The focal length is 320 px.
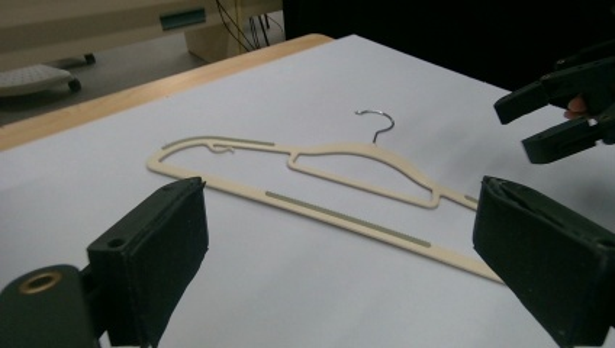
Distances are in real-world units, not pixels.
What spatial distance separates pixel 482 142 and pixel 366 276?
0.242 meters

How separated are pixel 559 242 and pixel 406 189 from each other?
25.0 cm

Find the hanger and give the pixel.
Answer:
[341,216]

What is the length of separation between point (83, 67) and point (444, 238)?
220.6 centimetres

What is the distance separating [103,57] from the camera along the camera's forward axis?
6.312ft

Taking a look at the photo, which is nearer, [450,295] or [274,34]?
[450,295]

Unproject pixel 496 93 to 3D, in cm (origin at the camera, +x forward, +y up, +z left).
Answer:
(47.1, 12.1, -28.4)

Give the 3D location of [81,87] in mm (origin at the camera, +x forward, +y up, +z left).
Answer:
(1651, 457, 1196)

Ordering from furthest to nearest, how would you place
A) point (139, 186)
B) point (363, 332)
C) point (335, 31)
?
point (335, 31)
point (139, 186)
point (363, 332)

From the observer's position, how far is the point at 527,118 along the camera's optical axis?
1.380 ft

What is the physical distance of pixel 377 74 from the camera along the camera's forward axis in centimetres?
50.2

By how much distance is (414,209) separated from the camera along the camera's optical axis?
0.955 ft

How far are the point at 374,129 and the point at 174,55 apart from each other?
1971mm

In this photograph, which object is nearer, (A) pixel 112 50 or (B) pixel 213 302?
(B) pixel 213 302

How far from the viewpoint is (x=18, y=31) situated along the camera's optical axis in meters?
1.061

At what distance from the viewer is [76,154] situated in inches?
12.90

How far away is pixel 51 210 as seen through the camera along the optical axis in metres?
0.272

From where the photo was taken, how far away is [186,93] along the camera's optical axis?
1.416 feet
